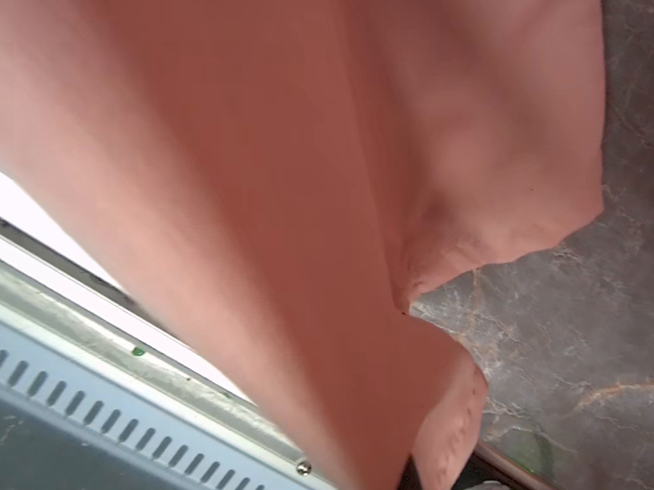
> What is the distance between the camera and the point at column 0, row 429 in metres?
roughly 0.280 m
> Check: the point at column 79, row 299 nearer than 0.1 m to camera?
no
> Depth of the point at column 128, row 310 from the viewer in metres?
roughly 0.258 m
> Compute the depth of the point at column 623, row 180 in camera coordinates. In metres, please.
roughly 0.233 m
